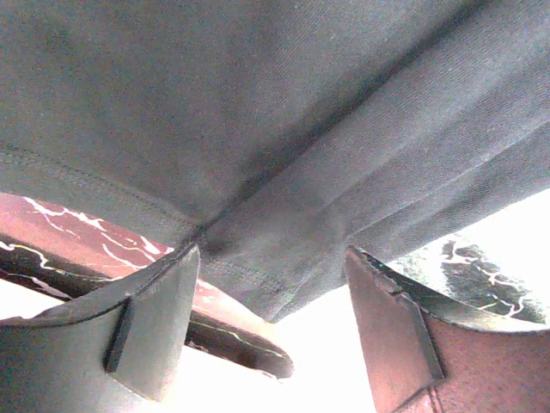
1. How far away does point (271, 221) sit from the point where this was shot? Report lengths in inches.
6.1 inches
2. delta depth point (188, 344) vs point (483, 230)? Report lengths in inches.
4.2 inches
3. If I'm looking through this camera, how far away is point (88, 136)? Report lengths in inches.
5.5 inches
